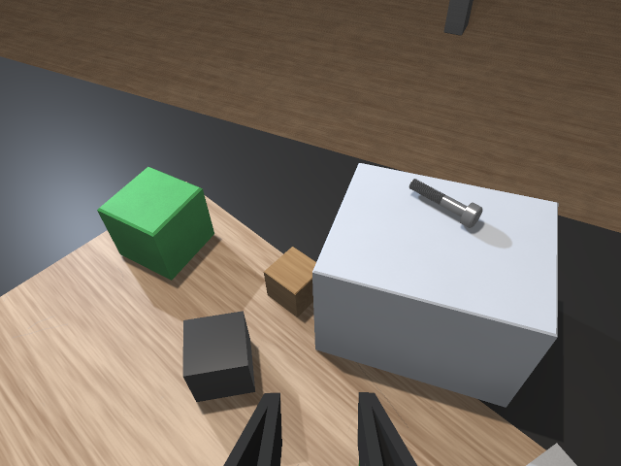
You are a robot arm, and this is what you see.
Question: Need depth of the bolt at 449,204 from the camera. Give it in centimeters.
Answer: 22.6cm

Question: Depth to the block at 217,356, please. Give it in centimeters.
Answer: 23.1cm

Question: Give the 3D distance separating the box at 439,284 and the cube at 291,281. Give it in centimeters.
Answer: 9.2cm

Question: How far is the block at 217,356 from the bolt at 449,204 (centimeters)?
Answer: 13.4cm

